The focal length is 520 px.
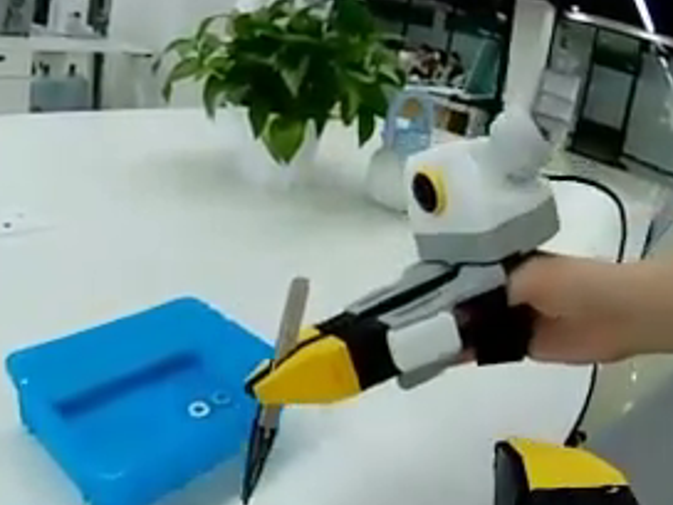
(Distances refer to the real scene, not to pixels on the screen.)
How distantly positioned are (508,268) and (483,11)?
6.712ft

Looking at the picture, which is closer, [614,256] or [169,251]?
[169,251]

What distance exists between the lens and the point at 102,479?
0.745 ft

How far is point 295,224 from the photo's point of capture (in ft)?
2.394

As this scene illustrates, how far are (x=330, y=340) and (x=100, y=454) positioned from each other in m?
0.174

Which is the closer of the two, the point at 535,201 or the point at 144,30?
the point at 535,201

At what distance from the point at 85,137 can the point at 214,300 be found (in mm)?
600

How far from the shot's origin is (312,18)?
2.454 feet

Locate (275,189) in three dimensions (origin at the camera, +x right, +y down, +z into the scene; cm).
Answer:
(-9.9, -10.3, 85.0)

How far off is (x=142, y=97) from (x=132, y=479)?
3173 mm

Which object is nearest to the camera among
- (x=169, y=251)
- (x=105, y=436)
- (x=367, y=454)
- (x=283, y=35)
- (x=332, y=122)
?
(x=105, y=436)

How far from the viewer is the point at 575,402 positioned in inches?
18.41

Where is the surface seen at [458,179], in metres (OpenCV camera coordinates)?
(0.063, -0.035, 0.260)

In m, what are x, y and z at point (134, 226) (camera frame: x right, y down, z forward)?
(-0.247, -0.029, 0.609)

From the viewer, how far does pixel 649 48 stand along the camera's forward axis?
4471 millimetres

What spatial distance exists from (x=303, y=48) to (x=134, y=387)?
537 millimetres

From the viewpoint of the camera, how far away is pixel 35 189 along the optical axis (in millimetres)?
635

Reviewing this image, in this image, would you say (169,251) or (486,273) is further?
(169,251)

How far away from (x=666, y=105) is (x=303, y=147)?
17.218 ft

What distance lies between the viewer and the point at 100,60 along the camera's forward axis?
3.388 meters

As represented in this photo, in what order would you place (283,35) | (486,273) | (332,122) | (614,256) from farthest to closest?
(332,122) > (614,256) > (283,35) > (486,273)

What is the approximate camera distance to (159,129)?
3.471 feet

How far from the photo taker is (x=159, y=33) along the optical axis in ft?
9.210
